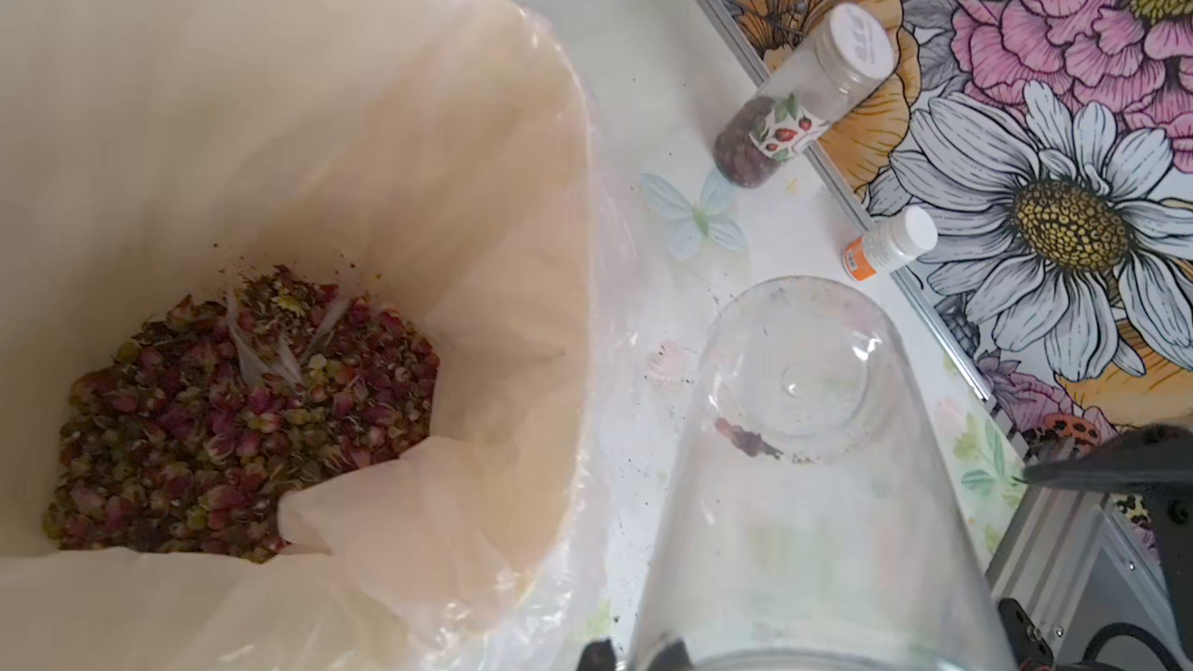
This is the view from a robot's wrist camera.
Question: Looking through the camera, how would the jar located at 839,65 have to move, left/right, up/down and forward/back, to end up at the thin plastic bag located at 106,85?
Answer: 0.345 metres left, 0.103 metres down, 0.251 metres back

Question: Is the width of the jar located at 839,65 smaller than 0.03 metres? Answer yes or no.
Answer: no

